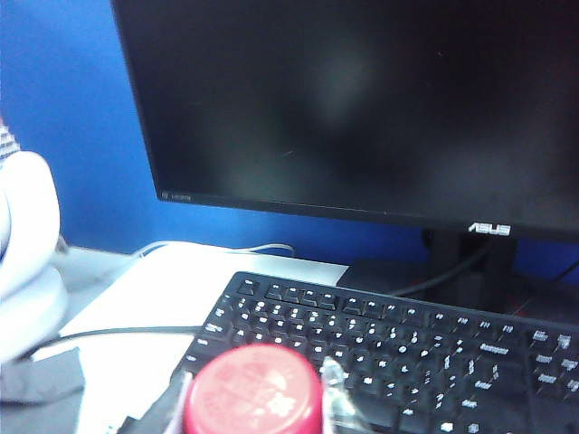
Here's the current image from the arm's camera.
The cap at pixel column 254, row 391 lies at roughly 9.0 centimetres from the camera.
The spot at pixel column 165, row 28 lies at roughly 33.5 centimetres from the camera.
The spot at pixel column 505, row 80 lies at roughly 28.0 centimetres from the camera.
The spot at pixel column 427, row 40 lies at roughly 28.2 centimetres from the camera.
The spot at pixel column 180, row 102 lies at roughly 36.2 centimetres from the camera.
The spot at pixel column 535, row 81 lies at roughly 27.5 centimetres from the camera.
